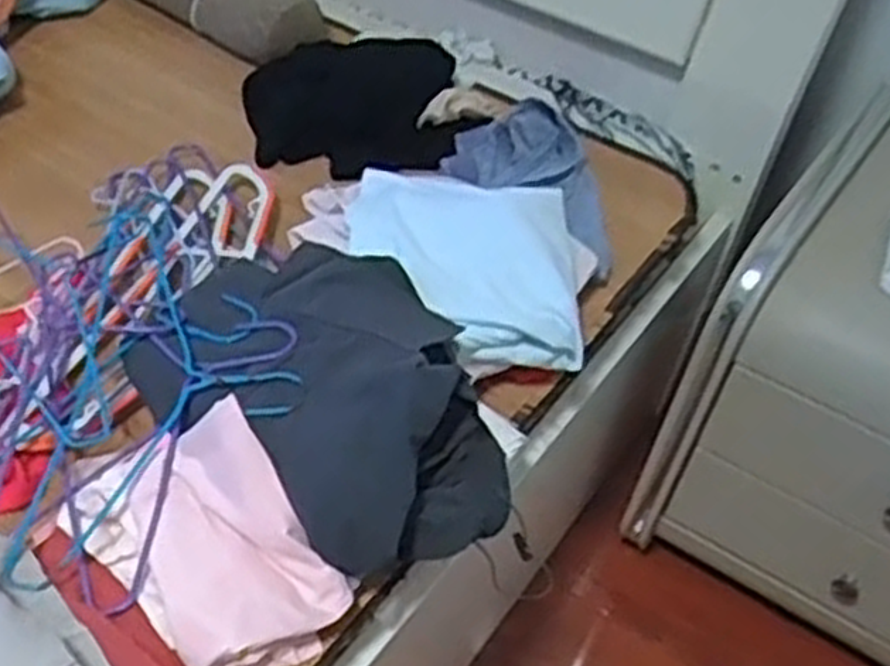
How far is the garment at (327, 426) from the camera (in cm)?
88.6
